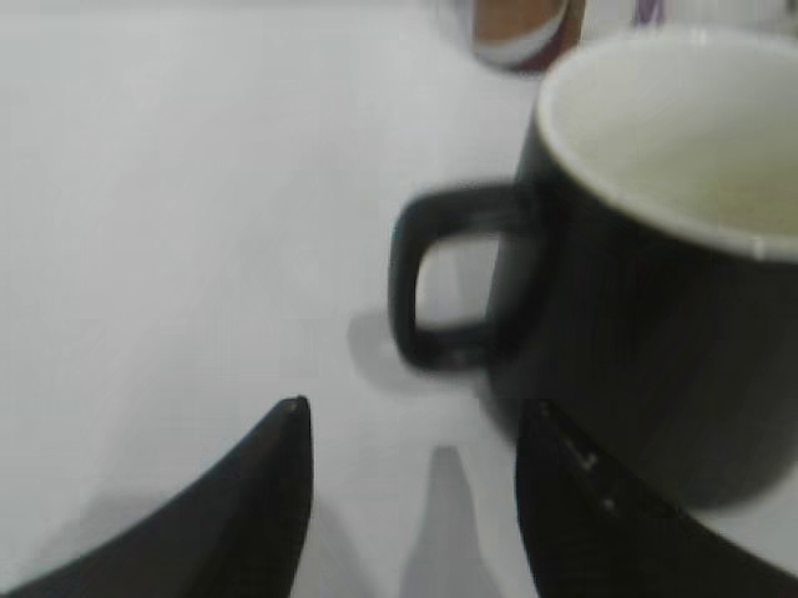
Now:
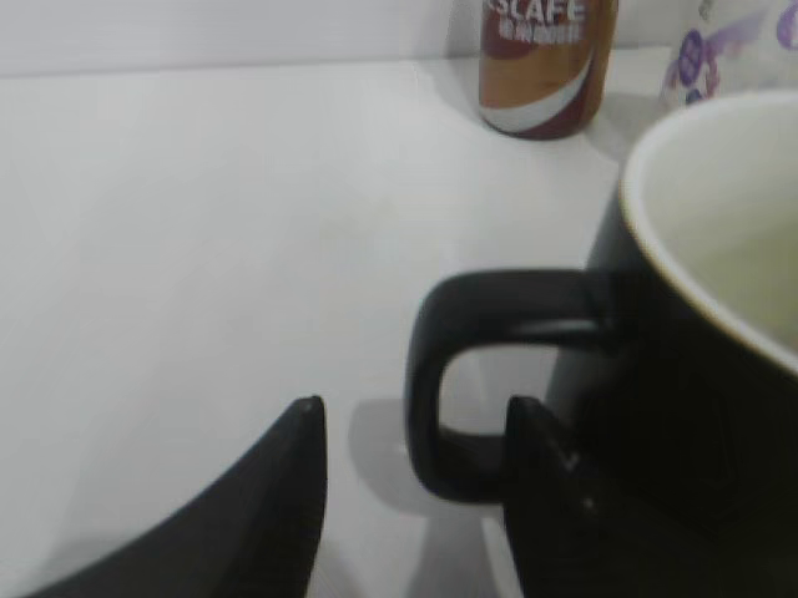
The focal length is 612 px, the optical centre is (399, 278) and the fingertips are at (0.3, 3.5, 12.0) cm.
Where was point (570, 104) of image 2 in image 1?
[550, 40]
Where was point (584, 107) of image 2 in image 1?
[562, 45]
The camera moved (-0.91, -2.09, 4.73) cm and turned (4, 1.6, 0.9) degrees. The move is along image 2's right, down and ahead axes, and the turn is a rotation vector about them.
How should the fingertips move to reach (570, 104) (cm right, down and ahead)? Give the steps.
In image 1: (550, 40)
Lens distortion: small
Without the rotation = (550, 40) rotated by (-4, -1.6, -0.9) degrees = (525, 87)
Disparity in x = 525 - 570 = -45 px
Pixels from centre = 525 - 399 = 126 px
Depth = (focal length * move right - pixels from centre * move ahead) / disparity = (612 * (-0.91) - 126 * 4.73) / (-45) = (-556.92 - 595.98) / (-45) = -1152.9 / (-45) = 25.6 cm
Right of the camera = (x - centre x) * depth / focal length = (570 - 399) * 25.6 / 612 = 7.2 cm
Down from the camera = (y - centre y) * depth / focal length = (104 - 278) * 25.6 / 612 = -7.3 cm
Offset = (right, down, depth) - fingertips = (7.2, -7.3, 25.6) - (0.3, 3.5, 12.0) = (6.9, -10.8, 13.6) cm
Between the fingers? no
